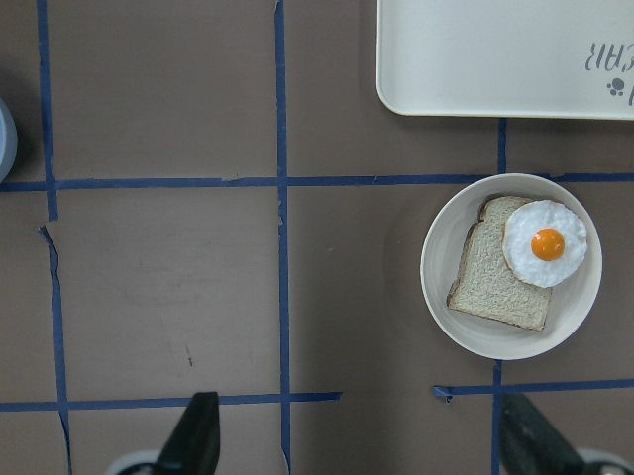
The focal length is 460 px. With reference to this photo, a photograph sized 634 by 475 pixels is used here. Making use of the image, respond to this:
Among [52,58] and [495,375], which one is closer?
[52,58]

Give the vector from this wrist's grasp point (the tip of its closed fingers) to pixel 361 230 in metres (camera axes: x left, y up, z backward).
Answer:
(-0.032, 0.068, -0.335)

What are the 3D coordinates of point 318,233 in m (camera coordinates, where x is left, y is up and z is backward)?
(0.001, 0.007, -0.493)

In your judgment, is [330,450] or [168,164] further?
[330,450]

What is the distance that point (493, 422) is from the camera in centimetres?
52.1

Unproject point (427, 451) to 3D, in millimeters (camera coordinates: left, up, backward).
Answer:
(-122, -240, -518)

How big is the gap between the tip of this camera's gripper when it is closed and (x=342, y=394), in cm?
36.6

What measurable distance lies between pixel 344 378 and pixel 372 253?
142mm

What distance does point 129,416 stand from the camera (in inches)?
19.50

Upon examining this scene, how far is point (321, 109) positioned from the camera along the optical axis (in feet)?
1.587

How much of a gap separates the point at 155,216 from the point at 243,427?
0.249 meters

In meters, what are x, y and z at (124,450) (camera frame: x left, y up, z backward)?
(0.212, -0.230, -0.498)

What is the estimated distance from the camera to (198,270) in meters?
0.489

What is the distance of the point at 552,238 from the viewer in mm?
477

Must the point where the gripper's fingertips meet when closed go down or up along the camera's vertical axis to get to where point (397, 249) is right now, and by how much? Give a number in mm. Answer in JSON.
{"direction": "up", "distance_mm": 46}

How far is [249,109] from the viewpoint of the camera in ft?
1.574

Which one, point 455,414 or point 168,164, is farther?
point 455,414

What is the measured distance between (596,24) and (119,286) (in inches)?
22.95

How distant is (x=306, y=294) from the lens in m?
0.497

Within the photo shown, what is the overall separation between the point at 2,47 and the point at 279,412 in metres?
0.475

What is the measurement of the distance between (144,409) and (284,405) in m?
0.151

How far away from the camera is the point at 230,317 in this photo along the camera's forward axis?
19.46 inches

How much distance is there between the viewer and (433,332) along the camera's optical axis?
50.9 centimetres

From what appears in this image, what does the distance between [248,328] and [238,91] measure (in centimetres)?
25.1

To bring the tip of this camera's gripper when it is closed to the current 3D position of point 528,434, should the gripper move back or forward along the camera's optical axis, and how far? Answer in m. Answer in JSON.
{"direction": "back", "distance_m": 0.036}
